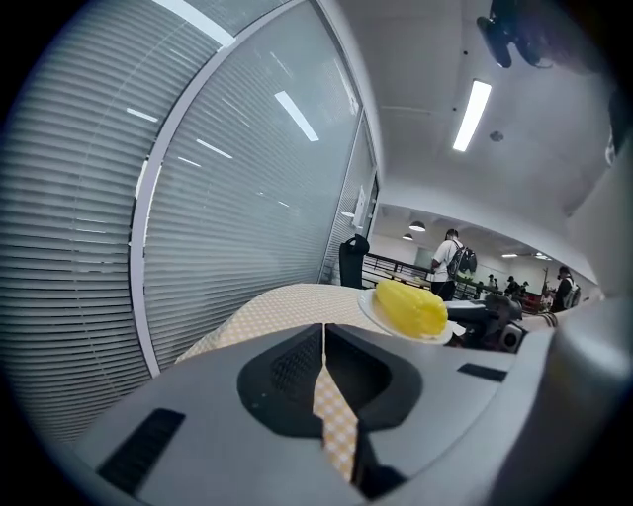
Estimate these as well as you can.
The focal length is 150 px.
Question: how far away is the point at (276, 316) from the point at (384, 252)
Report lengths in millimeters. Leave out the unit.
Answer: 4518

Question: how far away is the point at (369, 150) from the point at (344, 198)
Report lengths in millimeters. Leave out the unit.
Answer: 973

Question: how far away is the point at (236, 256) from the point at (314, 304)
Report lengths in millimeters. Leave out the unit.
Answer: 333

